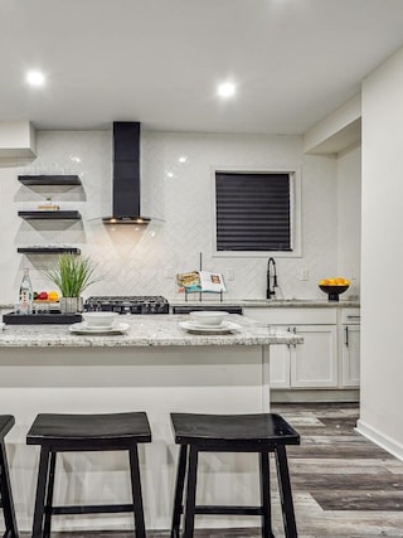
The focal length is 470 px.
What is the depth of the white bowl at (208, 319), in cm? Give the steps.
Edges: (189, 316), (227, 316)
Physical span ≈ 16.1 cm
Apparent span = 227 − 189 = 38 px
Depth = focal length × physical span / apparent span = 470 × 16.1 / 38 = 199.1 cm
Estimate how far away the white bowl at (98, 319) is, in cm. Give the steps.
Edges: (82, 319), (117, 319)
Physical span ≈ 14.9 cm
Apparent span = 117 − 82 = 35 px
Depth = focal length × physical span / apparent span = 470 × 14.9 / 35 = 200.1 cm
